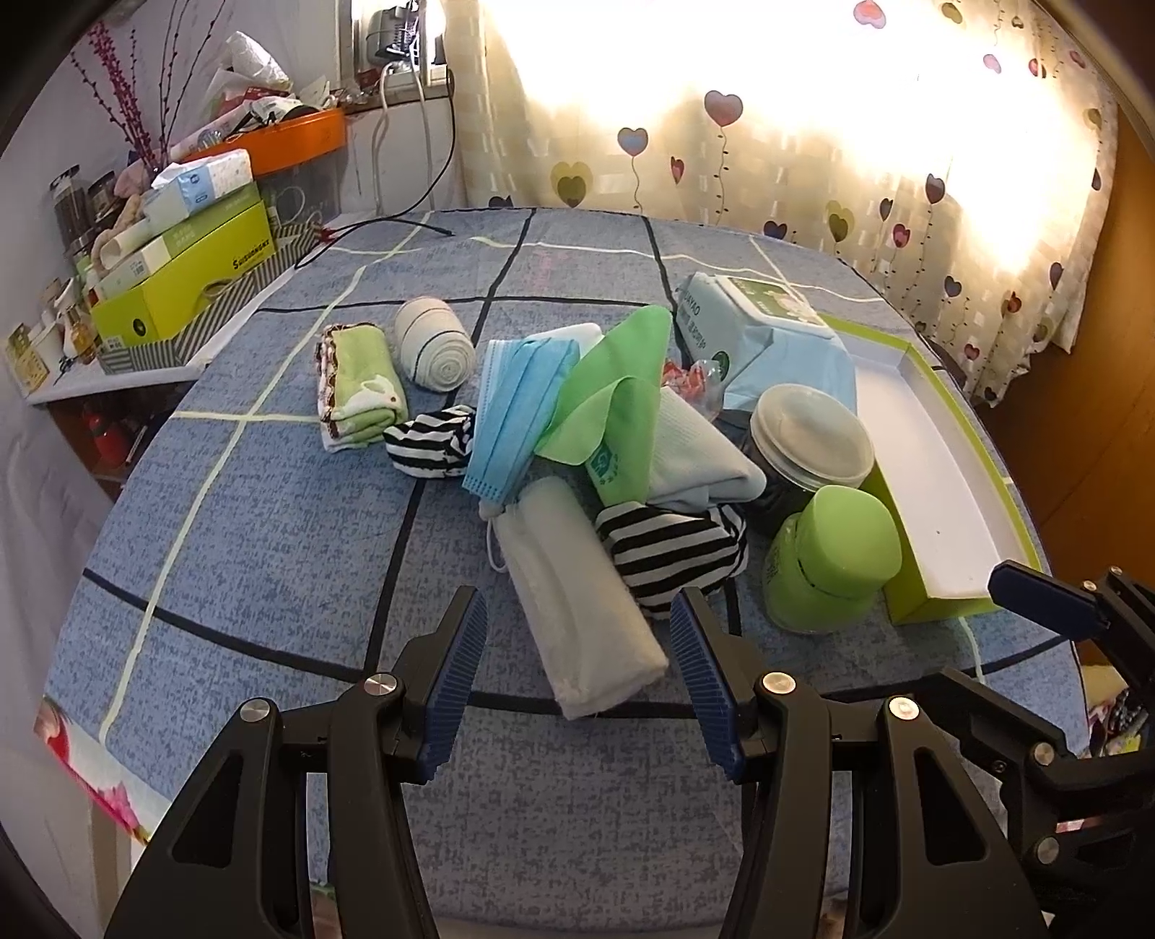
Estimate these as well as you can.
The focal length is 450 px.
<question>If this photo were mirrored by mistake, on which side of the striped sock ball would the white bandage roll appear, left or right?</question>
<answer>Right</answer>
<question>After rotating the image 180 degrees, does the striped sock ball appear to the left of the white bandage roll?</question>
<answer>Yes</answer>
